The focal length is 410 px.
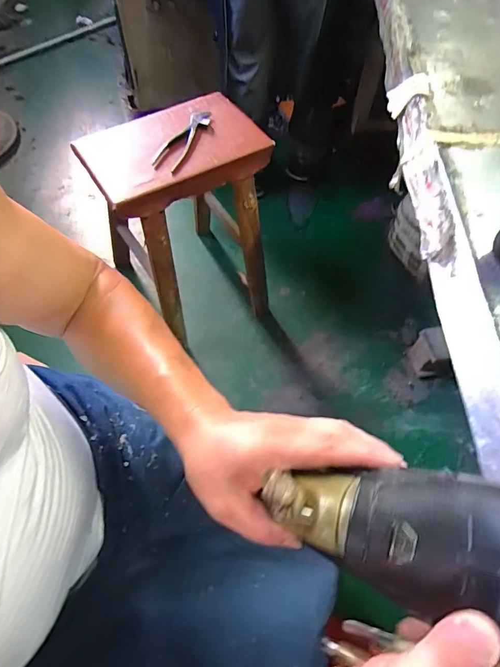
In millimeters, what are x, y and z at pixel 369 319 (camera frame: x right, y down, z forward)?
(341, -40, 1181)

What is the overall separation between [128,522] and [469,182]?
59.9cm

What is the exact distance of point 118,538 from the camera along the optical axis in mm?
474

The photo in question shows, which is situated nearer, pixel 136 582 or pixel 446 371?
pixel 136 582

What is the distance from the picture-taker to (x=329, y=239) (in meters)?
1.375

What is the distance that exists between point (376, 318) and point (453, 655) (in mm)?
1032

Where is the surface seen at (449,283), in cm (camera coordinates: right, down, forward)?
(22.9, -5.7, 47.7)

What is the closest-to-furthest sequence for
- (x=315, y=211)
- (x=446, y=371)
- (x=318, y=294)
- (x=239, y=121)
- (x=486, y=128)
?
1. (x=486, y=128)
2. (x=239, y=121)
3. (x=446, y=371)
4. (x=318, y=294)
5. (x=315, y=211)

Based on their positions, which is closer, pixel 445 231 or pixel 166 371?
pixel 166 371

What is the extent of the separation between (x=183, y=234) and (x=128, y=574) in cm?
113.7

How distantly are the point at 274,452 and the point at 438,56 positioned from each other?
2.530 feet

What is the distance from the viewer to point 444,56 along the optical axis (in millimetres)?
706

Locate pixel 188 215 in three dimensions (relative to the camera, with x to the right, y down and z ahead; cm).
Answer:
(-21.0, -40.1, 138.5)

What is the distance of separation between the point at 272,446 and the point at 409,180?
466 millimetres

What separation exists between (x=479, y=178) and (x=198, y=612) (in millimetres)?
625

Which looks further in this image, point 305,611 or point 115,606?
point 305,611

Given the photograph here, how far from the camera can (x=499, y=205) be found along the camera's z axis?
20.50 inches

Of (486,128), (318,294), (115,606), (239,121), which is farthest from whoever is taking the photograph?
(318,294)

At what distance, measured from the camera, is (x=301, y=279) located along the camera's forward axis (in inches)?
49.77

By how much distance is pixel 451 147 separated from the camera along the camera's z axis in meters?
0.563

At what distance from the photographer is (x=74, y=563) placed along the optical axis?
41.1 cm

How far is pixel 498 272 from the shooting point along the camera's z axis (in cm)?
46.5

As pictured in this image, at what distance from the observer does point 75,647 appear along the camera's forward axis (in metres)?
0.403
